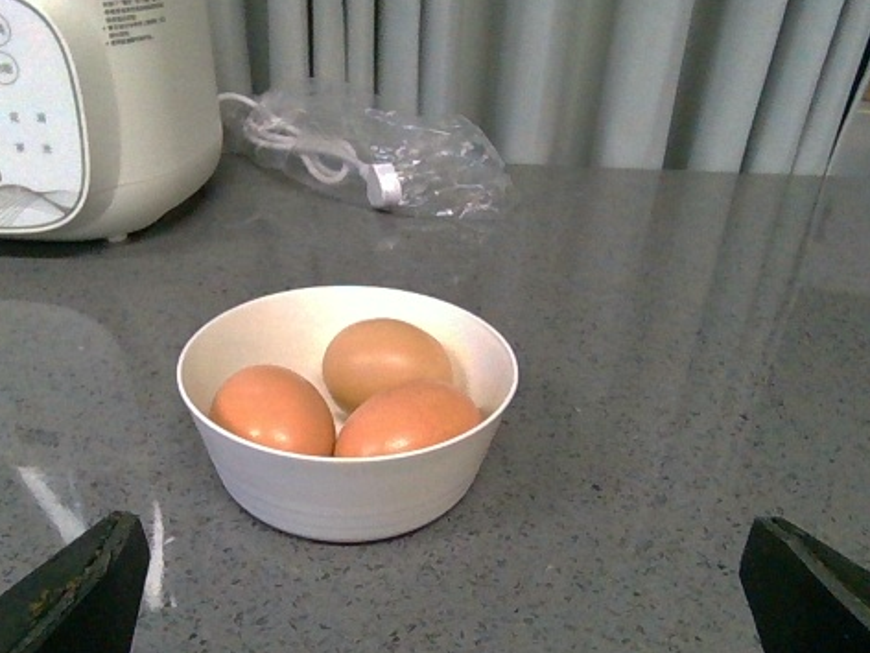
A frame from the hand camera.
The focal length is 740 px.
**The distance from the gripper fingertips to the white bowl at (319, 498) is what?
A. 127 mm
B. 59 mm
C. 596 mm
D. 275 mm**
A

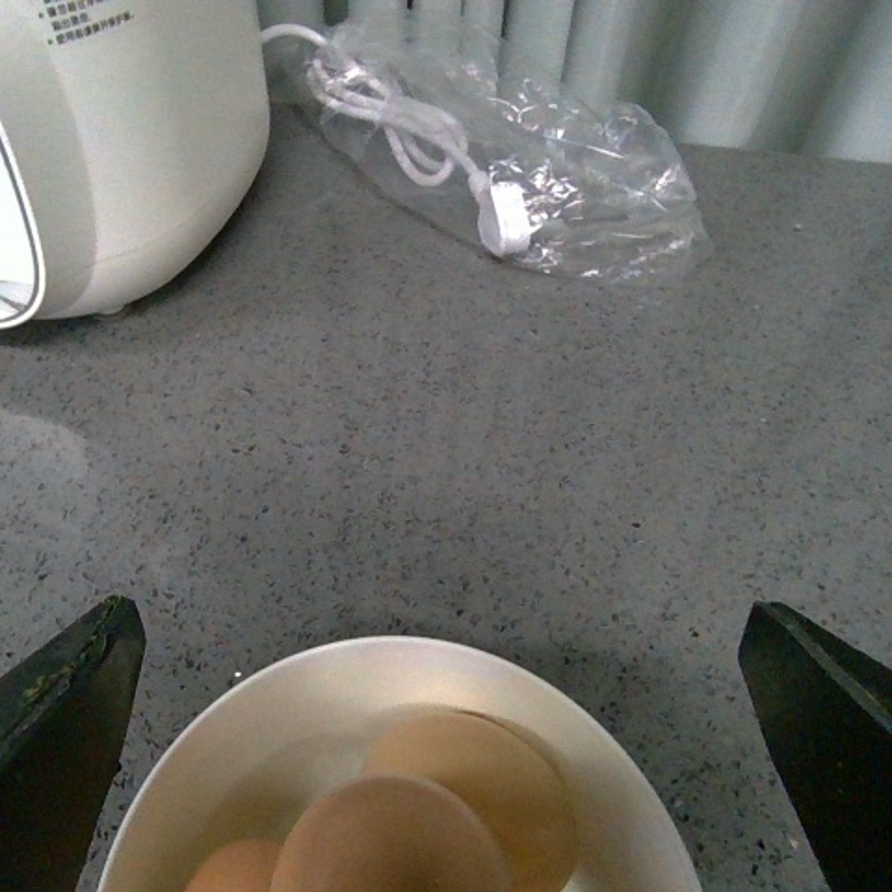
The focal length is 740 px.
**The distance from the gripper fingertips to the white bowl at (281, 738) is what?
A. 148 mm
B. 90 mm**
B

